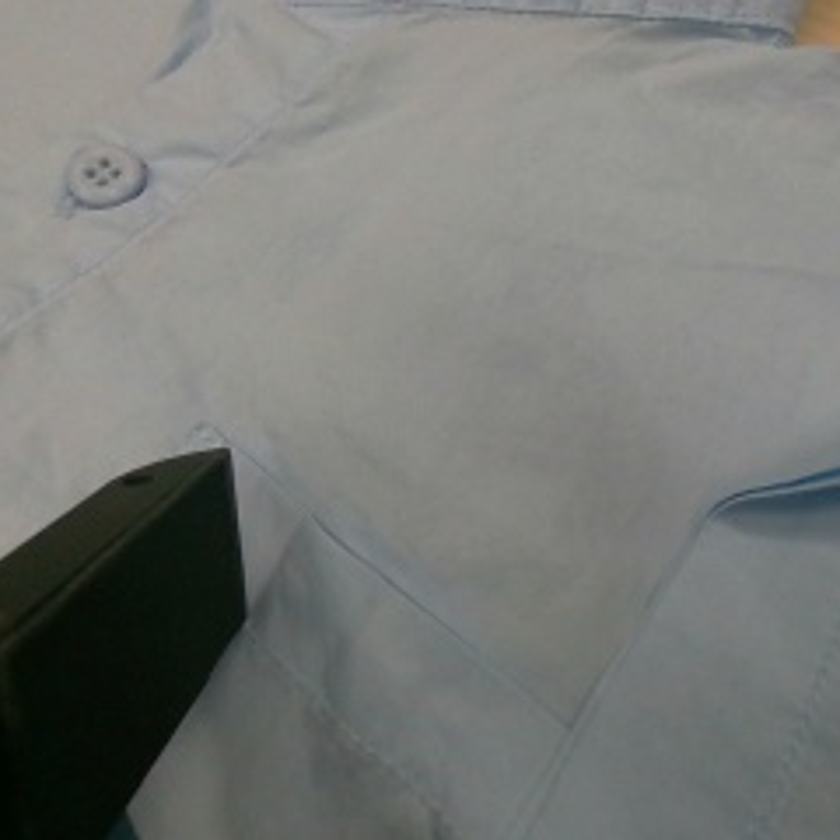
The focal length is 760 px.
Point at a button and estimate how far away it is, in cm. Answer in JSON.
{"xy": [110, 169], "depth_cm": 11.6}
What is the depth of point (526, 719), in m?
0.078
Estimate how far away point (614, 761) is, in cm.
7.7
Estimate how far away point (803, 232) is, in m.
0.108
